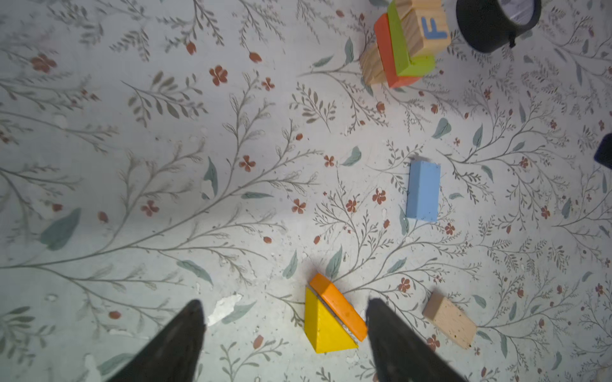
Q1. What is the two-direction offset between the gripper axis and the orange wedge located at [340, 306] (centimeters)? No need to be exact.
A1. Go 5 centimeters right and 8 centimeters down.

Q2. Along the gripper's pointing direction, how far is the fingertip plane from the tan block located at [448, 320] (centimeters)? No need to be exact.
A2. 9 centimeters forward.

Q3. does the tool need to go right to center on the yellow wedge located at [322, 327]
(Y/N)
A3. Y.

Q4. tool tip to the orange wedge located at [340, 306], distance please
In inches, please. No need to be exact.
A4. 4 inches.

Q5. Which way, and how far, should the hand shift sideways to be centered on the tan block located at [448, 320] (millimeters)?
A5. Maybe 177 millimeters right.

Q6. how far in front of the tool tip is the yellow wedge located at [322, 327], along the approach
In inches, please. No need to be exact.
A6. 2 inches ahead.

